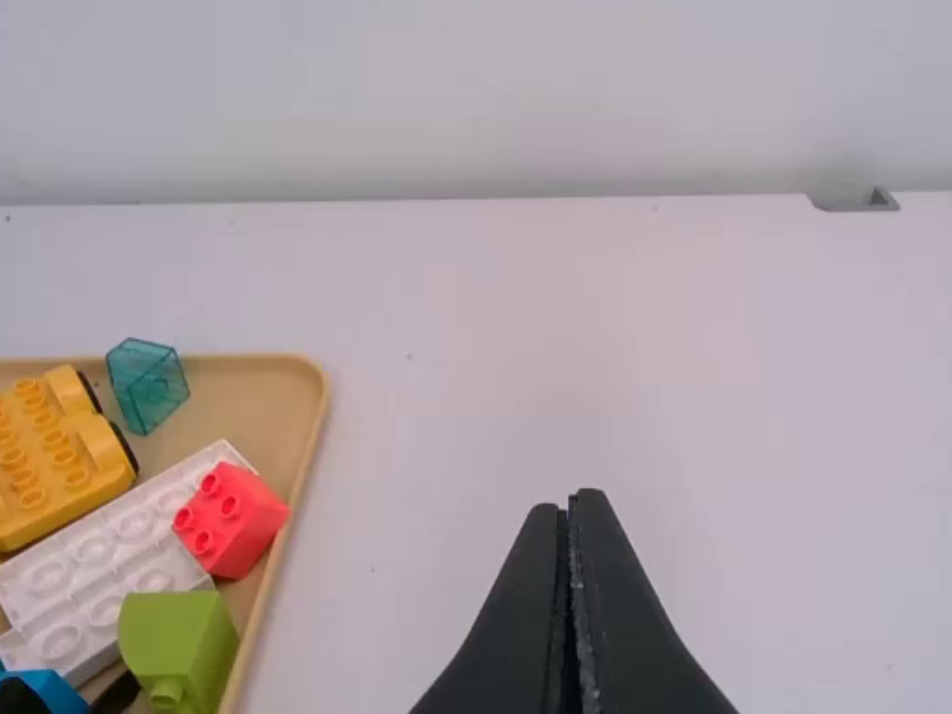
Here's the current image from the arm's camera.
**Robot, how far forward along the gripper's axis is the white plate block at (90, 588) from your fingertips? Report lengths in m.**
0.12 m

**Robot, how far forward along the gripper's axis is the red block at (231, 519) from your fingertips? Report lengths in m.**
0.14 m

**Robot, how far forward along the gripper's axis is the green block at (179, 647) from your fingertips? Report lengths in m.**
0.09 m

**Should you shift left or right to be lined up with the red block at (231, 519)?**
left

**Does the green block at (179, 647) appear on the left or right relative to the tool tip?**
left

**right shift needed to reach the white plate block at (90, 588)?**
no

